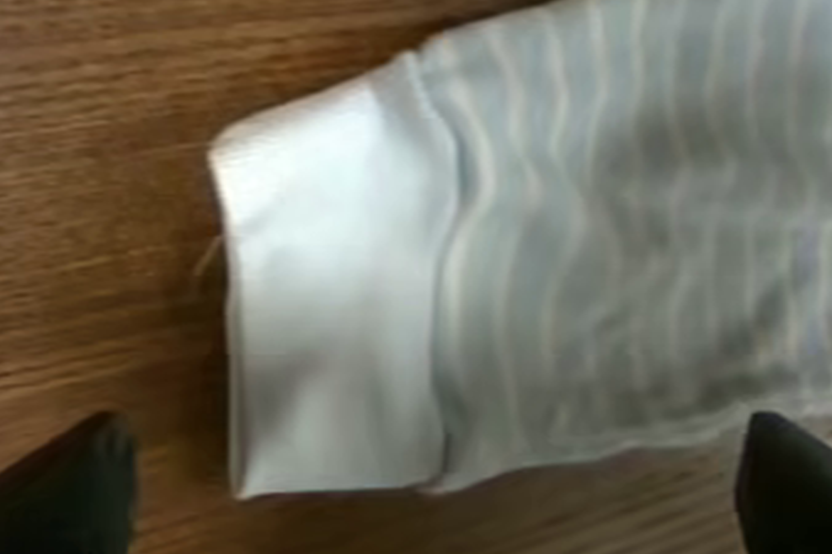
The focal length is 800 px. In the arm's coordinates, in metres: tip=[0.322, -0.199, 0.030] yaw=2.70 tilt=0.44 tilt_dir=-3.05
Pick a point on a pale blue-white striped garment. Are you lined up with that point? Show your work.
Pale blue-white striped garment: pixel (724, 190)
Going straight down, the gripper lands at: (343, 315)
Gap right in the picture ≈ 0.080 m
Gap up in the picture ≈ 0.013 m
Picture right, in the arm's axes = (cos(yaw), sin(yaw)) = (cos(2.70), sin(2.70)) = (-0.904, 0.427)
Picture up, in the arm's axes = (-sin(yaw), cos(yaw)) = (-0.427, -0.904)
Move = gap right · picture right + gap up · picture up = 0.080 · (-0.904, 0.427) + 0.013 · (-0.427, -0.904) = (-0.078, 0.022) m
New position = tip + move = (0.322, -0.199) + (-0.078, 0.022) = (0.244, -0.177) m
Distance to move = √((-0.078)² + 0.022²) = 0.081 m
Lined up (within 0.02 m)? 0.081 ≥ 0.02, so no
